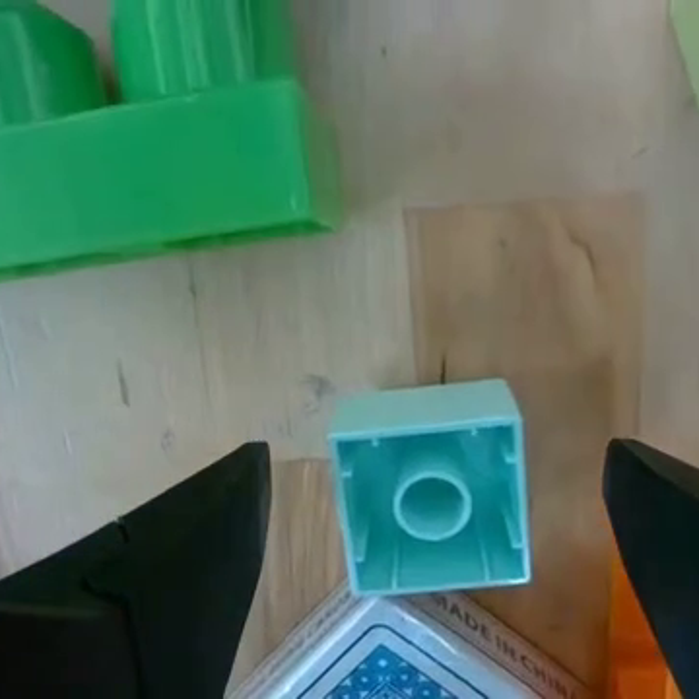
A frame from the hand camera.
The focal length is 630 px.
will need to grip the tiny teal brick @ x=428, y=447, how wide is it
[inches]
1.2 in.

How far away from the viewer does the tiny teal brick @ x=428, y=447 sit, in inches?
4.2 in.

